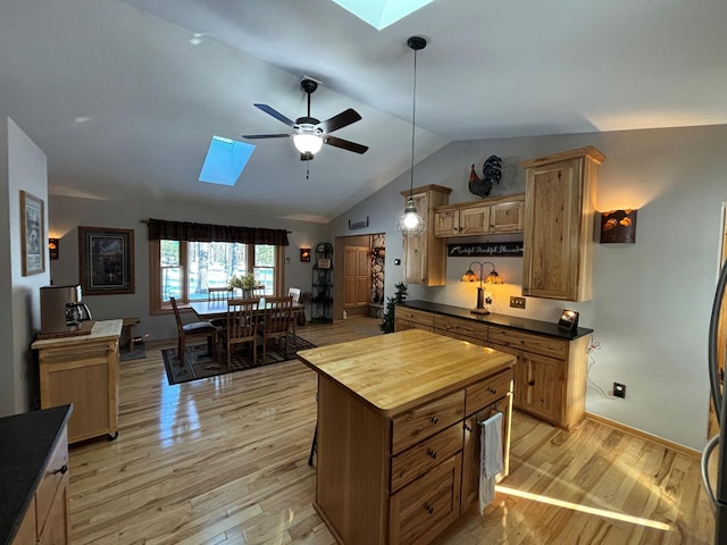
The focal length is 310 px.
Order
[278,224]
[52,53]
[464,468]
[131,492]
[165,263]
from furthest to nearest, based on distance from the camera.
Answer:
1. [278,224]
2. [165,263]
3. [52,53]
4. [131,492]
5. [464,468]

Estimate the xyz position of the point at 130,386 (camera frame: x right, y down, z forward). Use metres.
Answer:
(-2.71, 1.33, 3.55)

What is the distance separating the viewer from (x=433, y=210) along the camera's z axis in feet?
14.1

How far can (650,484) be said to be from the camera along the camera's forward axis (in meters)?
2.17

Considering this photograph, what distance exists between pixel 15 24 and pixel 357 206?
16.2 ft

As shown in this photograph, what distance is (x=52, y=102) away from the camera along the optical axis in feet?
9.33

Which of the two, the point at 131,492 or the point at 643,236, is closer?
the point at 131,492

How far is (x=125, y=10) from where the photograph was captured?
2170 mm

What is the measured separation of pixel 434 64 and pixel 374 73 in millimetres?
518

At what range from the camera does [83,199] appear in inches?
188

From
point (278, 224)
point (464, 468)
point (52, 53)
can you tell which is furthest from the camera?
point (278, 224)

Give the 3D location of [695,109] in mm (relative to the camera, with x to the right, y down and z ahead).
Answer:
(2427, -1191, 2230)

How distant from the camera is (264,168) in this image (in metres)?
4.78

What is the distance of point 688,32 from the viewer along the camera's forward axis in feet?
5.03

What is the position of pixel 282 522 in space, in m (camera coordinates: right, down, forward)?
(-0.48, 1.49, 1.82)

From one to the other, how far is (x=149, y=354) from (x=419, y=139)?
5.23 meters

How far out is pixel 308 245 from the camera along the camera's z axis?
7.22 m

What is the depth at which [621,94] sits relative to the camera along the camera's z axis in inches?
87.8

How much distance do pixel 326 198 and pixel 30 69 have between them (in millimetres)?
4146

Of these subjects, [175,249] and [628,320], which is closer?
[628,320]

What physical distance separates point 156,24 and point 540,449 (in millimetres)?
4549

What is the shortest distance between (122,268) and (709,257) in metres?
7.30

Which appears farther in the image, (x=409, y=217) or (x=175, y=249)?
(x=175, y=249)
